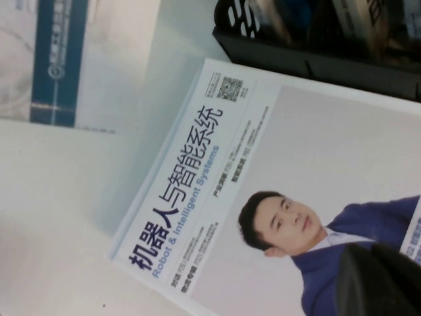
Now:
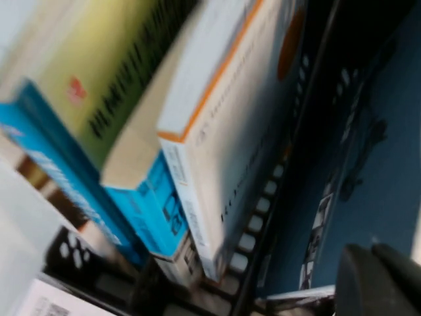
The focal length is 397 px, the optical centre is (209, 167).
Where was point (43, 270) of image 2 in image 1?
[213, 32]
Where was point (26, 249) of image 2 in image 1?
[193, 50]
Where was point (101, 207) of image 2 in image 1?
out of view
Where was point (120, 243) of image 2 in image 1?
out of view
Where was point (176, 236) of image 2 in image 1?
out of view
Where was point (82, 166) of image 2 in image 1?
out of view
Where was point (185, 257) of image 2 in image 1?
out of view
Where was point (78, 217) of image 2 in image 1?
out of view
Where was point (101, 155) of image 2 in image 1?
out of view
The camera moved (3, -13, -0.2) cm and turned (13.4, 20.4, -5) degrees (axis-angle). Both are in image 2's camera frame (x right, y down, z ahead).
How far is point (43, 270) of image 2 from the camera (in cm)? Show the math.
Match in image 1: (213, 32)
Lens distortion: small
Corrected for the turn = (213, 32) rotated by (-13.4, -20.4, 5) degrees = (77, 120)
Disparity in y = 120 - 270 = -150 px
Pixels from centre = 120 - 167 = -47 px
Depth = (focal length * move down - pixels from centre * move ahead) / disparity = (397 * (-13) - (-47) * (-0.2)) / (-150) = (-5161 - 9.4) / (-150) = -5170.4 / (-150) = 34.5 cm
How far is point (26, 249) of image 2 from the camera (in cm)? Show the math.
Match in image 1: (193, 50)
Lens distortion: small
Corrected for the turn = (193, 50) rotated by (-13.4, -20.4, 5) degrees = (53, 134)
Disparity in y = 134 - 249 = -115 px
Pixels from centre = 134 - 167 = -33 px
Depth = (focal length * move down - pixels from centre * move ahead) / disparity = (397 * (-13) - (-33) * (-0.2)) / (-115) = (-5161 - 6.6) / (-115) = -5167.6 / (-115) = 44.9 cm
